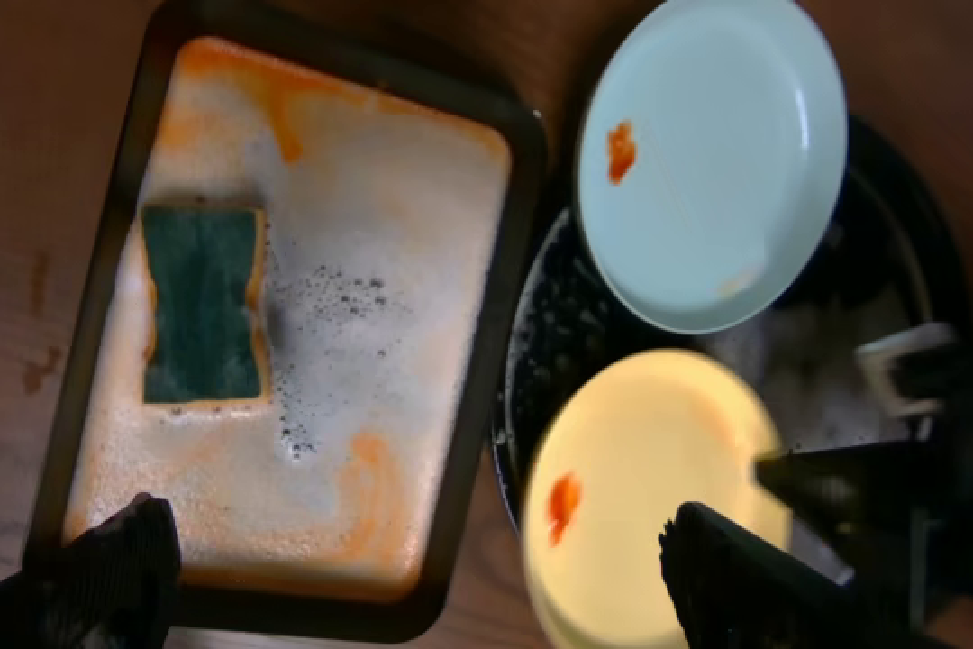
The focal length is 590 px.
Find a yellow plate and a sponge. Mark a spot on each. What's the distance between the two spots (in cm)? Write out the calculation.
Yellow plate: pixel (660, 433), depth ≈ 35.3 cm
Sponge: pixel (208, 357), depth ≈ 26.3 cm
Gap in the image plane ≈ 24.6 cm
Depth gap = 35.3 − 26.3 = 9.0 cm
Straight-line distance = √(gap in the image plane² + depth gap²) = √(24.6² + 9.0²) = 26.2 cm
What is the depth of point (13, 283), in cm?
26.5
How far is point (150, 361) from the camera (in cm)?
25.8
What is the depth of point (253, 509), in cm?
29.1
